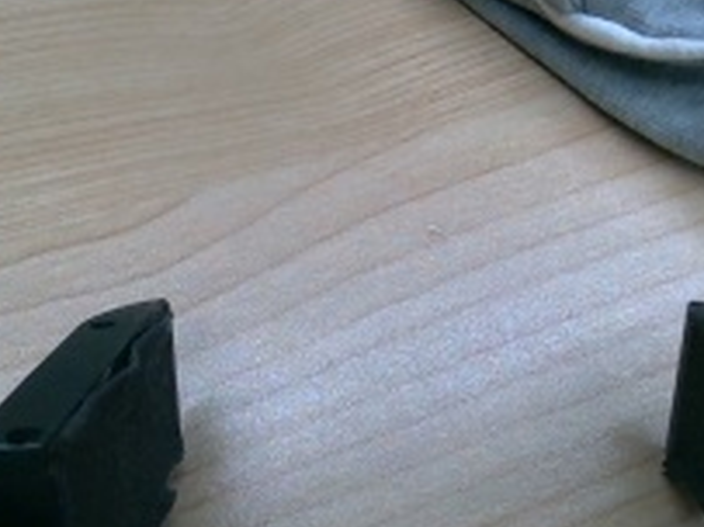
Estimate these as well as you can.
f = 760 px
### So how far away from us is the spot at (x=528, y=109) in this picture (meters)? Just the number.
0.139

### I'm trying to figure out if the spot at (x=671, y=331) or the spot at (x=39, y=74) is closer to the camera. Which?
spot at (x=671, y=331)

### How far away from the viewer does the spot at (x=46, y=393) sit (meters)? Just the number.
0.069

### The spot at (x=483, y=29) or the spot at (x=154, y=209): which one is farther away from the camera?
spot at (x=483, y=29)

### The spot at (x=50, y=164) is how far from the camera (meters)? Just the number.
0.133

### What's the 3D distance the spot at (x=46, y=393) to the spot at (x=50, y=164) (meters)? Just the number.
0.074

